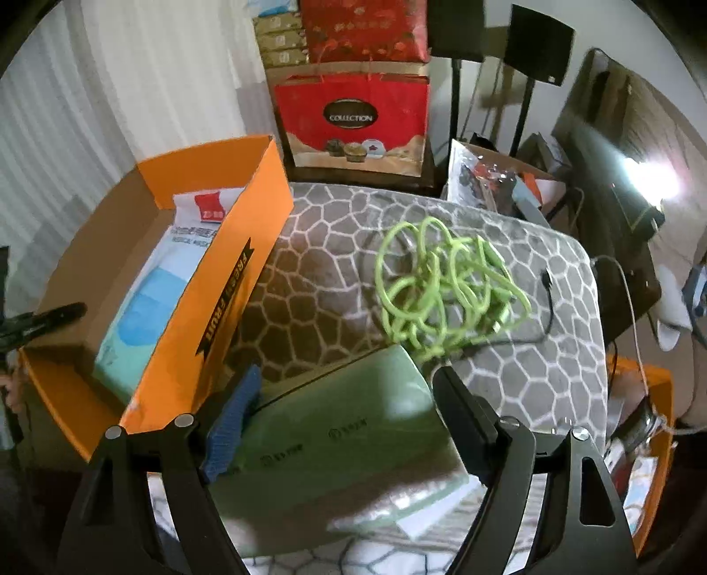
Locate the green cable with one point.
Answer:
(438, 283)

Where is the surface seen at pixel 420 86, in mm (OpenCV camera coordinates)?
(142, -400, 399)

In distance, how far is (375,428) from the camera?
0.098 metres

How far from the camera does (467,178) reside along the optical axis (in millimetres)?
540

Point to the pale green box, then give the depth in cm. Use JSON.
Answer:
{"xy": [340, 438], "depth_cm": 9.6}

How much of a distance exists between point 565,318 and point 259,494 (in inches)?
11.08

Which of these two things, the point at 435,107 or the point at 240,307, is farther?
the point at 435,107

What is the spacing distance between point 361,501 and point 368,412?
0.127 ft

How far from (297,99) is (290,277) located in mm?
466

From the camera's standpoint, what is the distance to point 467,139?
793 mm

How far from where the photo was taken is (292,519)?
0.081m

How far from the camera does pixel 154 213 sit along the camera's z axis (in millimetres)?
317

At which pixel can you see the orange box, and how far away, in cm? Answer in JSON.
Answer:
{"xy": [211, 283], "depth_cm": 16.2}

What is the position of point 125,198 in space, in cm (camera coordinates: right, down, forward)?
(-30.2, -13.0, 26.2)

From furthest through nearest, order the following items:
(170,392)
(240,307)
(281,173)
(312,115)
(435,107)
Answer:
(435,107) → (312,115) → (281,173) → (240,307) → (170,392)

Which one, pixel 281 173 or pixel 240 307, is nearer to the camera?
pixel 240 307

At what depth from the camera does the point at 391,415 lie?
0.101 metres

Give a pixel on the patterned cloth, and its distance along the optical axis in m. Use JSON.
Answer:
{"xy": [318, 274], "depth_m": 0.247}

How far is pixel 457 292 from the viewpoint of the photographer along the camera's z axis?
0.179 meters

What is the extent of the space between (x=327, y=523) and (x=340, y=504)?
0.011m

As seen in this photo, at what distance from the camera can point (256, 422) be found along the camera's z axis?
3.82 inches
